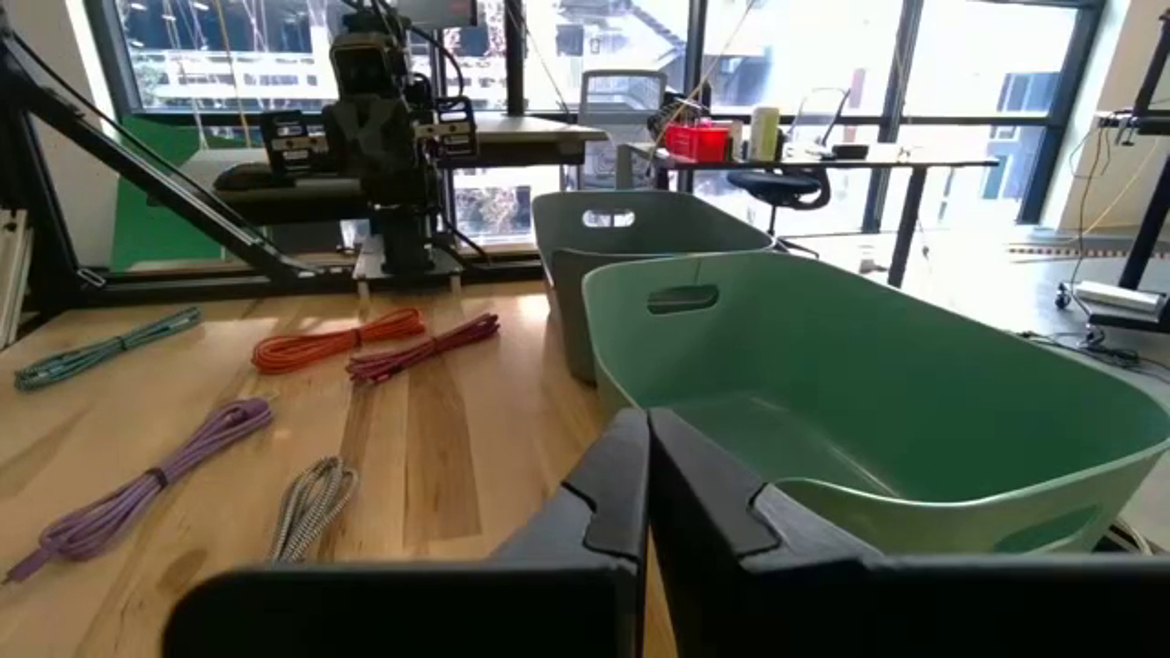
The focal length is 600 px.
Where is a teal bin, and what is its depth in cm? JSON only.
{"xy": [953, 439], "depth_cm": 34.0}
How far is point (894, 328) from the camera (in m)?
0.377
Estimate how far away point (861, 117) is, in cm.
421.8
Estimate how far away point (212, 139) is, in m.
3.035
